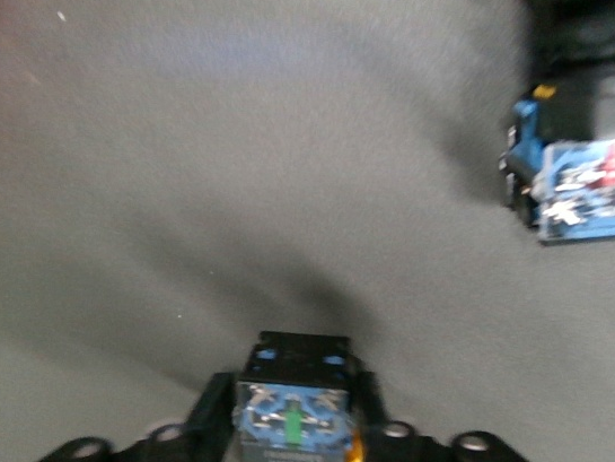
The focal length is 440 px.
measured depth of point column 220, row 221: 14 centimeters
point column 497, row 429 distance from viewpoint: 15 centimeters
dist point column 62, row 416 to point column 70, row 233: 8 centimeters
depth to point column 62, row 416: 18 centimeters
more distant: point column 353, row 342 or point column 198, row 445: point column 353, row 342
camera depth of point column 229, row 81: 13 centimeters
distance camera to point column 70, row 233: 15 centimeters
